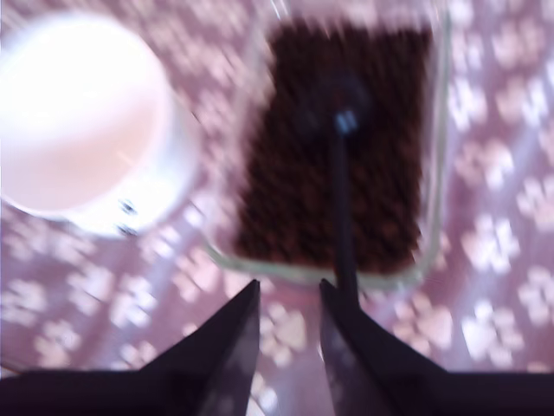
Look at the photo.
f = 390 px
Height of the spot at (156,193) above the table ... 2.1 centimetres
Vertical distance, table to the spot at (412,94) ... 3.7 centimetres
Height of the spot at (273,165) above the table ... 4.0 centimetres
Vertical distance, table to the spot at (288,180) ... 3.4 centimetres
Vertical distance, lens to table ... 24.1 centimetres
